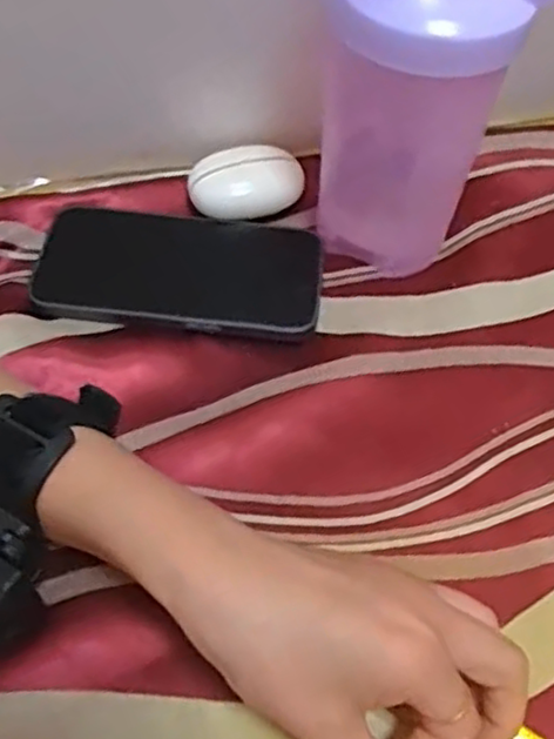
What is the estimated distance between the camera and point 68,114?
0.447 m

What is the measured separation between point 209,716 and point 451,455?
6.20 inches

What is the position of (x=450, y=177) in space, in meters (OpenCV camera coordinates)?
(0.087, -0.096, 0.402)

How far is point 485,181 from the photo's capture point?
469 mm

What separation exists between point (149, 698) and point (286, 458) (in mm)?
116

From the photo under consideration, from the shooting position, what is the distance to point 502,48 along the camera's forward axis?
32.9cm

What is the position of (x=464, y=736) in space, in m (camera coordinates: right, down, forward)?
(0.064, 0.124, 0.269)

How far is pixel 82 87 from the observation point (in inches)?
17.04

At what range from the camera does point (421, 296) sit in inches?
16.81

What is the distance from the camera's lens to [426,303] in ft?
1.394

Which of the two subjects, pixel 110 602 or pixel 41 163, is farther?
pixel 41 163

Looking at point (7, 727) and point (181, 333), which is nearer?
point (7, 727)

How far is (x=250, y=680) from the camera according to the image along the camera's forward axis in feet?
0.853

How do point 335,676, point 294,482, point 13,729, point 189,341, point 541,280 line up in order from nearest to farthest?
1. point 335,676
2. point 13,729
3. point 294,482
4. point 189,341
5. point 541,280

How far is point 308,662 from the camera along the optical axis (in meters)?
0.258

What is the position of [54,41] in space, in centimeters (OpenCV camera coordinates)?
(-11.0, -16.2, 40.1)

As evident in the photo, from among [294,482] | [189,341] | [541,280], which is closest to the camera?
[294,482]

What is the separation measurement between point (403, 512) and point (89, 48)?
0.914 ft

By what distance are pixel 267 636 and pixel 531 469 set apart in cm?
17.2

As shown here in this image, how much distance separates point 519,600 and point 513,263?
193 millimetres

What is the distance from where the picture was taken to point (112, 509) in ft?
0.920

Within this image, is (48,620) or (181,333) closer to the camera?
(48,620)

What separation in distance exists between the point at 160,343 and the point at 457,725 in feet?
0.716
